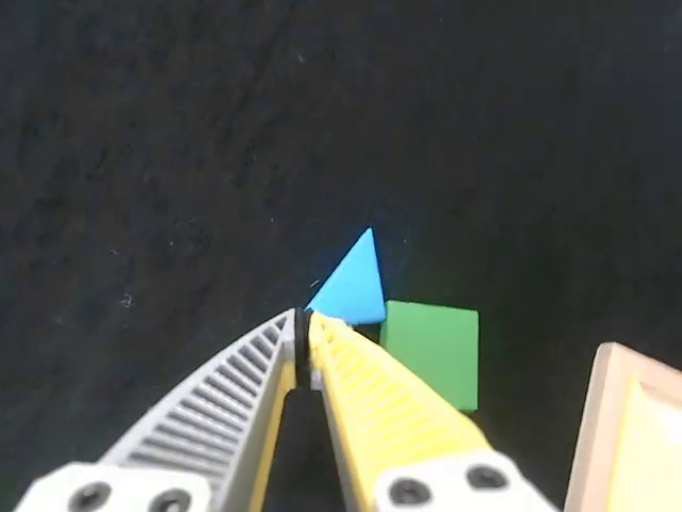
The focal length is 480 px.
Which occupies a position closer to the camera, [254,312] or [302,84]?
[254,312]

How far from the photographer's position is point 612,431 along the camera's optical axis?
0.186 meters

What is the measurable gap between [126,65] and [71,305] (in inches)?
3.67

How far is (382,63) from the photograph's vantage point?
0.211m

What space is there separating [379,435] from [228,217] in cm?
11.3

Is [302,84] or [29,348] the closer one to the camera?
[29,348]

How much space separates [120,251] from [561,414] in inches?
6.83

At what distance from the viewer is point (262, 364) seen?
0.354 ft

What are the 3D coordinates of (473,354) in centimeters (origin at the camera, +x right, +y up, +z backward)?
(5.2, -3.8, -17.5)

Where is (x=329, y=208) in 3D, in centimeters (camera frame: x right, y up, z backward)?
(0.0, 1.6, -18.9)

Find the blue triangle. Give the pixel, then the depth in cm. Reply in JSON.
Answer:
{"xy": [354, 282], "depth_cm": 17.2}

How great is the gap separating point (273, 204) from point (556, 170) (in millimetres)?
126

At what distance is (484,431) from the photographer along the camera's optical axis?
0.586 ft

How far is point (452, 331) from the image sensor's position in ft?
0.575

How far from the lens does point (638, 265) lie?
0.210 meters

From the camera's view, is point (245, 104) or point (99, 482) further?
point (245, 104)

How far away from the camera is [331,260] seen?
7.23 inches

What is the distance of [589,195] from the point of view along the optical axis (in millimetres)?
214
